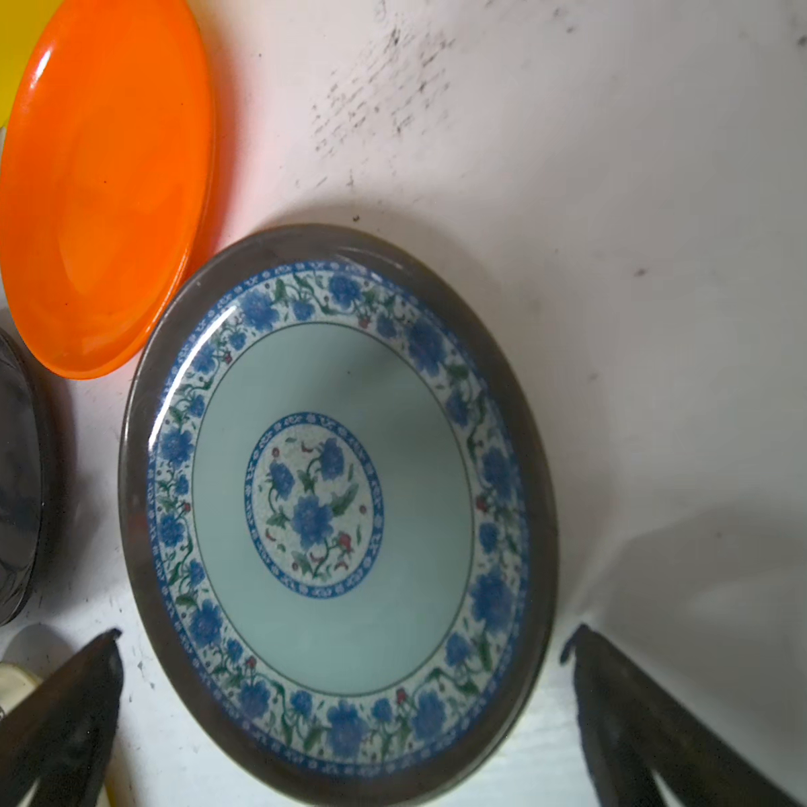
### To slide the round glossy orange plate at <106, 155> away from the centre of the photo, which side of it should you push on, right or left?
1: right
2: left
1: right

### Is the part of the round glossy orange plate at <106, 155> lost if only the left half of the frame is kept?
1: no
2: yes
1: no

